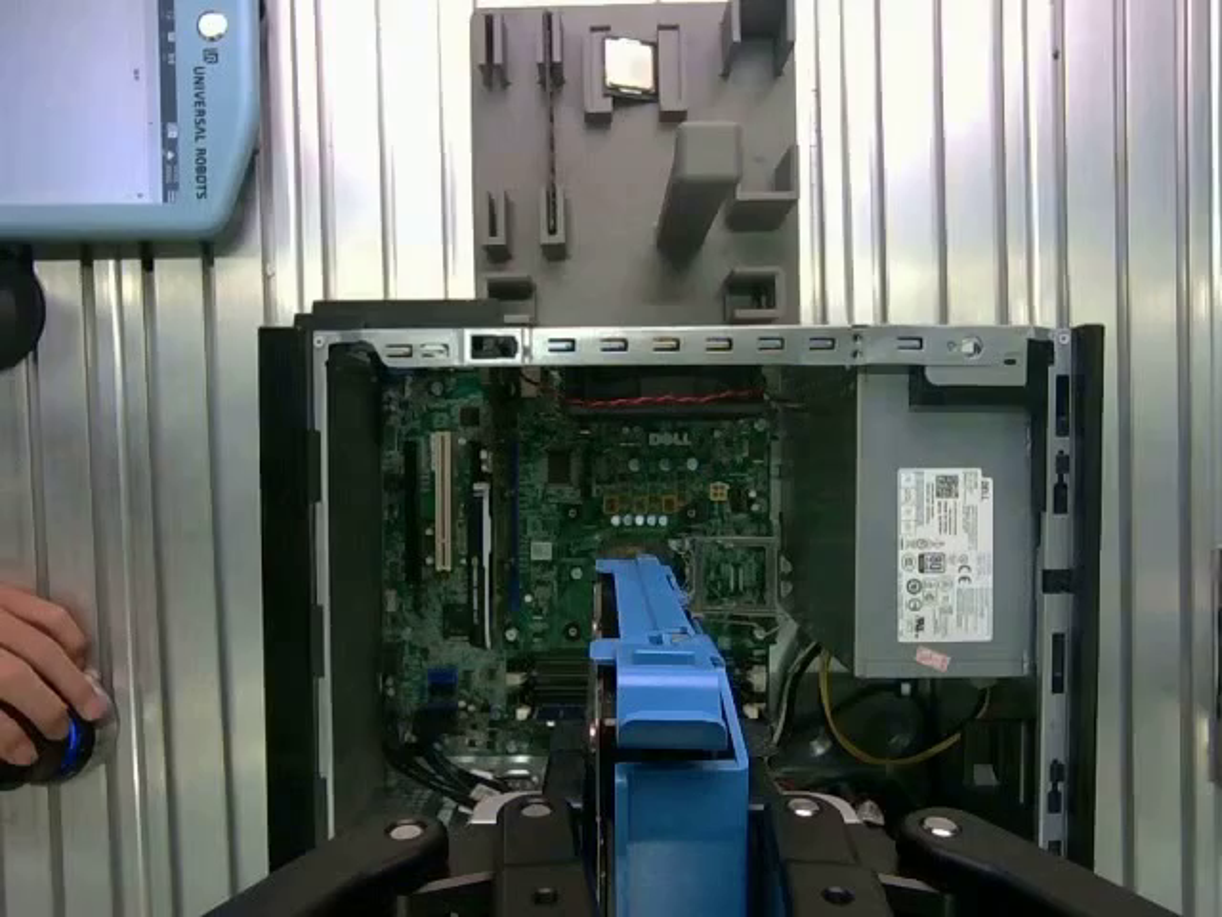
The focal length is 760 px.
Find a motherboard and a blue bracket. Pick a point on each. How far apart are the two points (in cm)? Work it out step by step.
Motherboard: pixel (520, 482), depth ≈ 47.5 cm
Blue bracket: pixel (680, 768), depth ≈ 12.3 cm
Gap in the image plane ≈ 7.7 cm
Depth gap = 47.5 - 12.3 = 35.2 cm
Straight-line distance = √(gap in the image plane² + depth gap²) = √(7.7² + 35.2²) = 36.0 cm
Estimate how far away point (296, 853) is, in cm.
32.5
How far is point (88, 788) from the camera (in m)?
0.501
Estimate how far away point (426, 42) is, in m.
0.490
